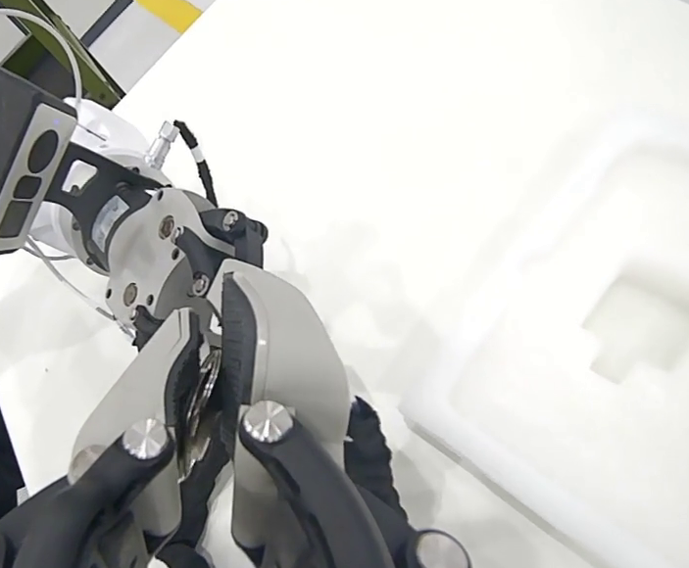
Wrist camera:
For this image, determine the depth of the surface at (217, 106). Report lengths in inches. 16.9 inches.
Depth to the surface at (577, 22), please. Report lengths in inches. 14.1 inches.
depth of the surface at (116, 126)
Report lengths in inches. 11.3 inches.
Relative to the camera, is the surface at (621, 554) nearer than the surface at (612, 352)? Yes.
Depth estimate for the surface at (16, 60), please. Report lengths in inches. 34.9 inches.
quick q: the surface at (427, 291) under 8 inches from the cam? No.
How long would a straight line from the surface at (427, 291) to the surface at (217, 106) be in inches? 10.4 inches.
